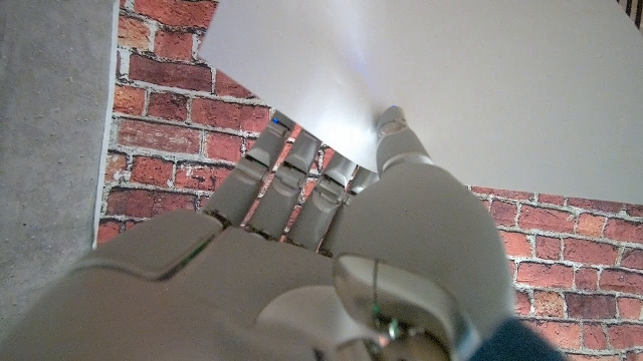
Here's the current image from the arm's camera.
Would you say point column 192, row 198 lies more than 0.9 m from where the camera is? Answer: No
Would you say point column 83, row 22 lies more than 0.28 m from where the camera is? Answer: Yes
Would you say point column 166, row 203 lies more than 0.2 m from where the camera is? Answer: Yes
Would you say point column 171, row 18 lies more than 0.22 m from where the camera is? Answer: Yes
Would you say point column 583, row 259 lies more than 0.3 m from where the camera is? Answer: Yes
